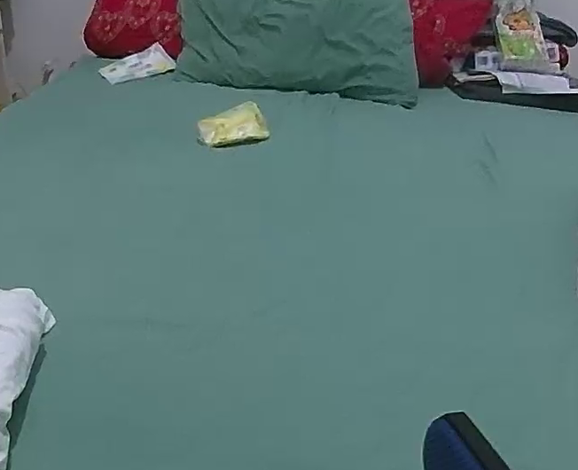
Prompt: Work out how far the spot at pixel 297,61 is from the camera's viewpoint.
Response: That's 120.8 cm.

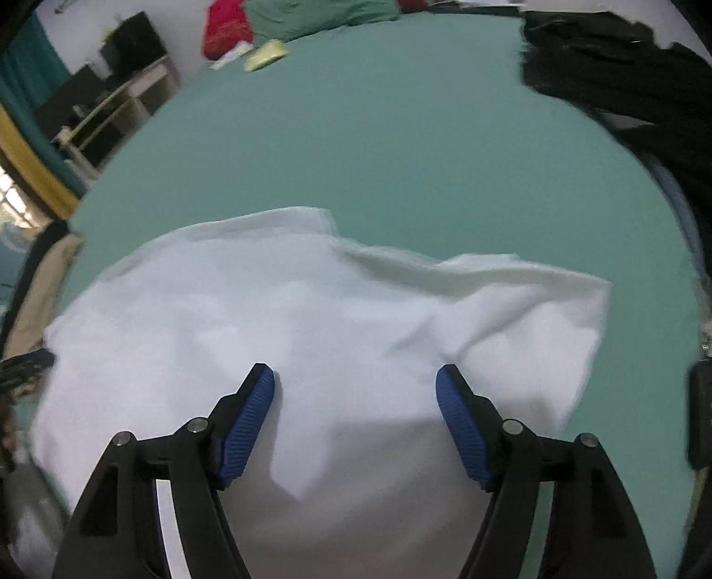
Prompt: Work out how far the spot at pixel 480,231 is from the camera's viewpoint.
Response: That's 15.6 cm.

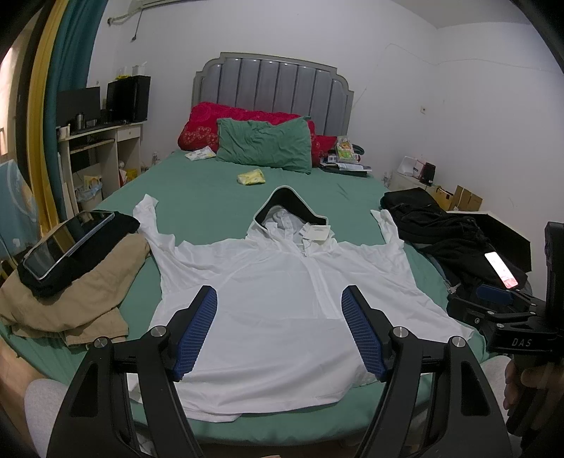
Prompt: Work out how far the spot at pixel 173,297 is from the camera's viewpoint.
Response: That's 35.5 cm.

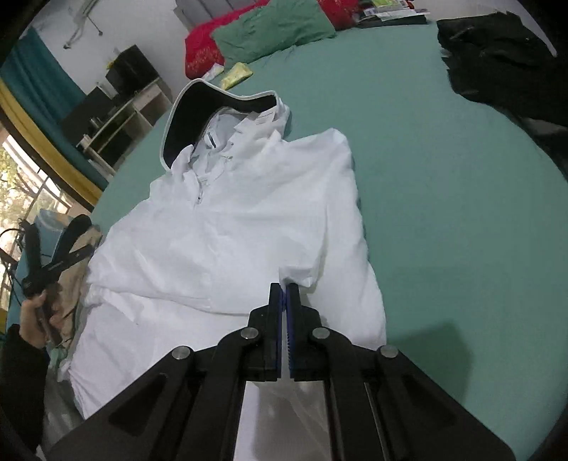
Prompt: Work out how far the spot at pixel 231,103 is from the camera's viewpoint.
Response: That's 29.5 cm.

